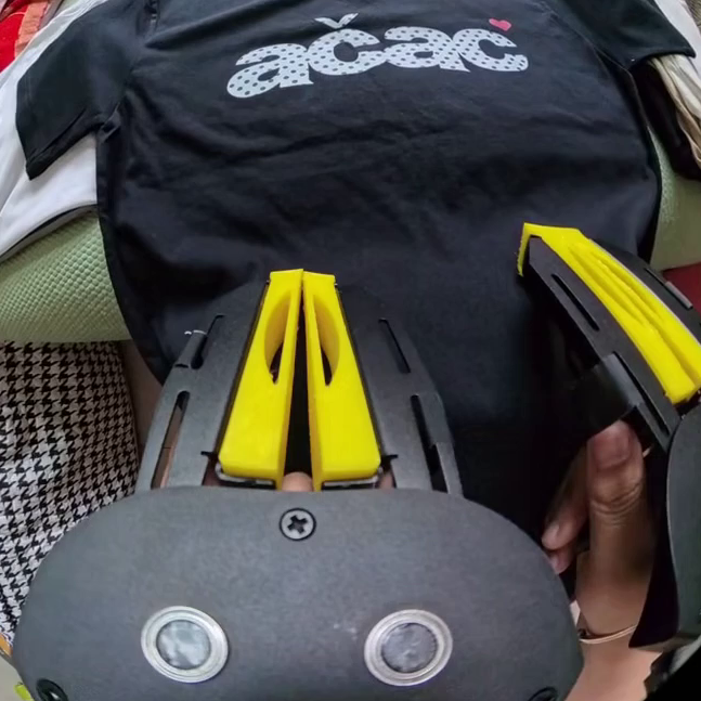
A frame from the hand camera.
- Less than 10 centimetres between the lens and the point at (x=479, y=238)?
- no
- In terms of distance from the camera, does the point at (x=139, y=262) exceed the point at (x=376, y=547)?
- yes
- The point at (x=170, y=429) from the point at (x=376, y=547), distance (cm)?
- 5.5 centimetres
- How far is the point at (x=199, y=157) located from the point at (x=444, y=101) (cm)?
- 21.5 centimetres
